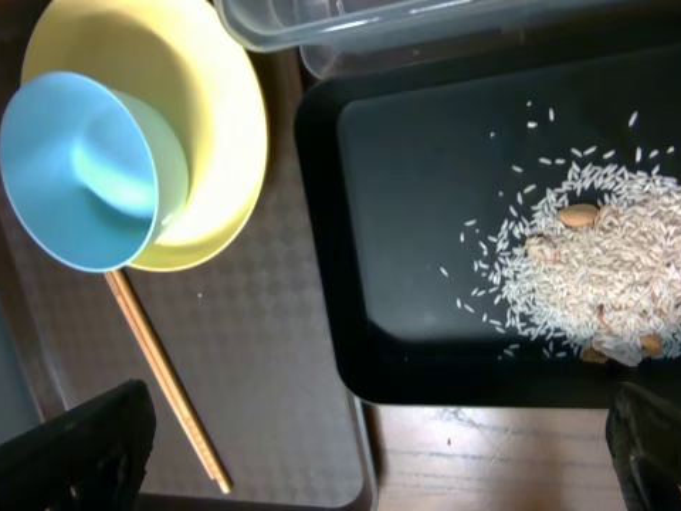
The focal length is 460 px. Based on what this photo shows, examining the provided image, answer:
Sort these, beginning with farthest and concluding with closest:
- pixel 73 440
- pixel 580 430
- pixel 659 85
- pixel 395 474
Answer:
pixel 395 474
pixel 580 430
pixel 659 85
pixel 73 440

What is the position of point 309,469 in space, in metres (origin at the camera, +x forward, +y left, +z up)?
(0.354, 0.023, -0.163)

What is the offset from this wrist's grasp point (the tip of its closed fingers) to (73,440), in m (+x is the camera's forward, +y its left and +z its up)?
(-0.019, 0.049, 0.005)

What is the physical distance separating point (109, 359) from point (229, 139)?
0.219 m

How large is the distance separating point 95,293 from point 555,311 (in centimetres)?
33.8

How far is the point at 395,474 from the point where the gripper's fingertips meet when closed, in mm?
273

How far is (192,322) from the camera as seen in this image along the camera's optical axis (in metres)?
0.353

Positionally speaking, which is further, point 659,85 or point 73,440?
point 659,85

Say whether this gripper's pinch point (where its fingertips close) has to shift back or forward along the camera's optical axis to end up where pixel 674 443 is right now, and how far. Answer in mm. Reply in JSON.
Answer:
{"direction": "back", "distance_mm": 24}

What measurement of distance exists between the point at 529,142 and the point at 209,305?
24.3 cm

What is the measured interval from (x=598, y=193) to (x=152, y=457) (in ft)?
1.317

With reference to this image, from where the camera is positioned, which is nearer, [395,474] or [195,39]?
[195,39]

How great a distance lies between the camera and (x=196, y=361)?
1.186 feet

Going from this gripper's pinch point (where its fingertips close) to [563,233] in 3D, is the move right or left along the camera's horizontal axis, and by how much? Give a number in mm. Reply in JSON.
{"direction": "right", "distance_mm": 118}

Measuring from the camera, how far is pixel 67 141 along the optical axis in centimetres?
33.1

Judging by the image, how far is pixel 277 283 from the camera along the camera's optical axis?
0.319 meters

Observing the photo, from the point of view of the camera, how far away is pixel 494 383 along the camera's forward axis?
273 mm

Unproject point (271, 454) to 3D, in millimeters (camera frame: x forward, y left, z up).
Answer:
(362, 53, -155)

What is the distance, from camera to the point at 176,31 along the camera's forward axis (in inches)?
11.43

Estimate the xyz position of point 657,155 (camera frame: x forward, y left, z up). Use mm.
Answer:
(223, -163, 51)

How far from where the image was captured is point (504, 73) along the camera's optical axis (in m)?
0.238

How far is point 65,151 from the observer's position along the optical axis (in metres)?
0.333

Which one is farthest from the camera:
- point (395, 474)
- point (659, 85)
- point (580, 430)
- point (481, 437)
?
point (395, 474)

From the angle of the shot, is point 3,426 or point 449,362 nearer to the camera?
point 449,362

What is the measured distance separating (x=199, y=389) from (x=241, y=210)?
156 mm

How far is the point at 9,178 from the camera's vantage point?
1.012 ft

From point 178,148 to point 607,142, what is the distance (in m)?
0.254
